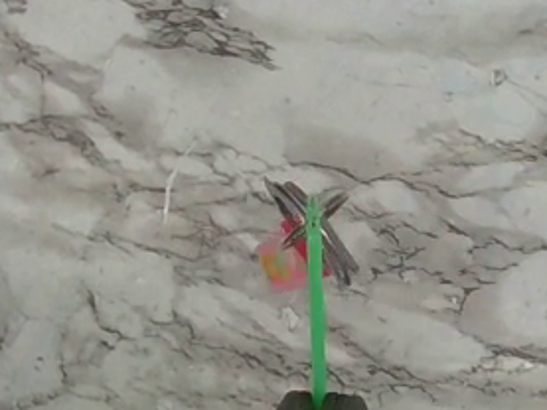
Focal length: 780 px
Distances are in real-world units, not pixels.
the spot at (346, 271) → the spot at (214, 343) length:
0.07 meters
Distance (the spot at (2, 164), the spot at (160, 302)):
0.10 meters
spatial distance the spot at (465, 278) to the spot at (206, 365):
0.12 meters
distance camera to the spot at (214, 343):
0.35 meters
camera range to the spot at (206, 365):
0.35 meters
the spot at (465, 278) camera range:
0.34 meters
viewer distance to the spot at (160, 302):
0.35 meters
